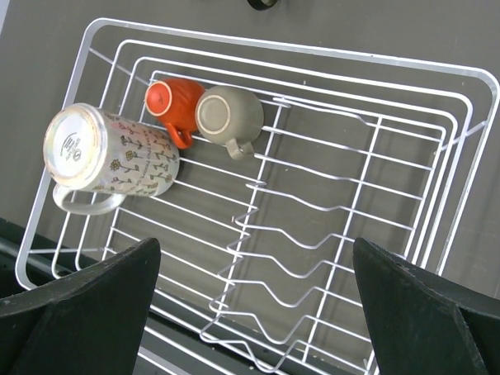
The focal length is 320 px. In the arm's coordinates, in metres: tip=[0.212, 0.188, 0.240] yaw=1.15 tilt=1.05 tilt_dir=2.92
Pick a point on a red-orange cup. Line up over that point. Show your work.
Red-orange cup: pixel (171, 98)
Spot straight below the gripper: (320, 247)
Error right in the picture ≈ -0.149 m
Error up in the picture ≈ 0.158 m
Picture right, in the arm's axes = (cos(yaw), sin(yaw)) = (cos(1.15), sin(1.15)) = (0.408, 0.913)
Picture up, in the arm's axes = (-sin(yaw), cos(yaw)) = (-0.913, 0.408)
Move = error right × picture right + error up × picture up = -0.149 × (0.408, 0.913) + 0.158 × (-0.913, 0.408) = (-0.205, -0.072) m
Target = tip + move = (0.212, 0.188) + (-0.205, -0.072) = (0.007, 0.116) m
Distance to move = √((-0.205)² + (-0.072)²) = 0.217 m
Lined up before moving (within 0.02 m)? 0.217 ≥ 0.02, so no
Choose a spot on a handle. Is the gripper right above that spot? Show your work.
Handle: pixel (61, 192)
Spot straight below the gripper: (320, 247)
Error right in the picture ≈ -0.244 m
Error up in the picture ≈ 0.054 m
Picture right, in the arm's axes = (cos(yaw), sin(yaw)) = (cos(1.15), sin(1.15)) = (0.408, 0.913)
Picture up, in the arm's axes = (-sin(yaw), cos(yaw)) = (-0.913, 0.408)
Move = error right × picture right + error up × picture up = -0.244 × (0.408, 0.913) + 0.054 × (-0.913, 0.408) = (-0.149, -0.201) m
Target = tip + move = (0.212, 0.188) + (-0.149, -0.201) = (0.063, -0.013) m
Distance to move = √((-0.149)² + (-0.201)²) = 0.250 m
Lined up (within 0.02 m)? 0.250 ≥ 0.02, so no
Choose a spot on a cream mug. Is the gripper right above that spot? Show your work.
Cream mug: pixel (97, 152)
Spot straight below the gripper: (320, 247)
Error right in the picture ≈ -0.189 m
Error up in the picture ≈ 0.086 m
Picture right, in the arm's axes = (cos(yaw), sin(yaw)) = (cos(1.15), sin(1.15)) = (0.408, 0.913)
Picture up, in the arm's axes = (-sin(yaw), cos(yaw)) = (-0.913, 0.408)
Move = error right × picture right + error up × picture up = -0.189 × (0.408, 0.913) + 0.086 × (-0.913, 0.408) = (-0.156, -0.137) m
Target = tip + move = (0.212, 0.188) + (-0.156, -0.137) = (0.056, 0.051) m
Distance to move = √((-0.156)² + (-0.137)²) = 0.208 m
Lined up (within 0.02 m)? 0.208 ≥ 0.02, so no
